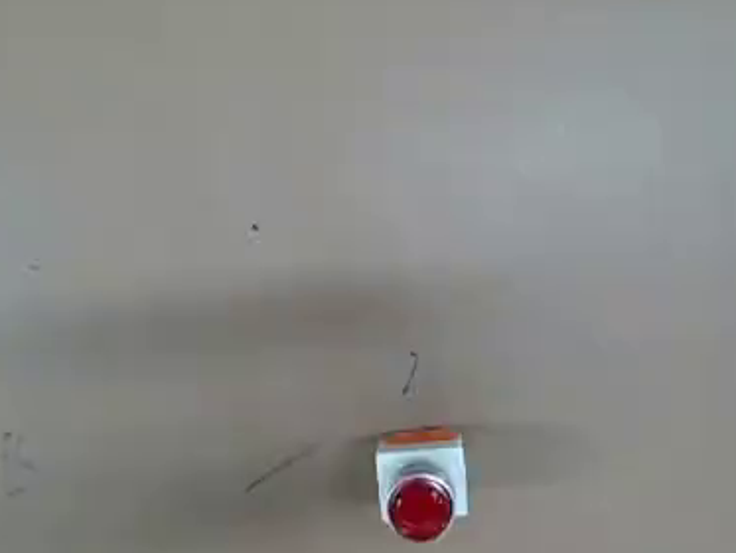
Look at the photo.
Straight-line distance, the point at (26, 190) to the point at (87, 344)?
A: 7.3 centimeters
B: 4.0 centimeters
A
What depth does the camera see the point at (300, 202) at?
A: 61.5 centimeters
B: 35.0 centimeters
B
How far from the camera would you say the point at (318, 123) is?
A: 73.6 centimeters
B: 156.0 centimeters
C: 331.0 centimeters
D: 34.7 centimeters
D
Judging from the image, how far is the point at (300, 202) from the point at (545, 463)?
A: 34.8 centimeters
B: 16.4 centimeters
B
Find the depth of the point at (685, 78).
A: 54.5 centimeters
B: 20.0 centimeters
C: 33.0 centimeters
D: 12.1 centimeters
C
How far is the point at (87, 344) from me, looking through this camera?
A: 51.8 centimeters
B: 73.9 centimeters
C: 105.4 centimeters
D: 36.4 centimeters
D
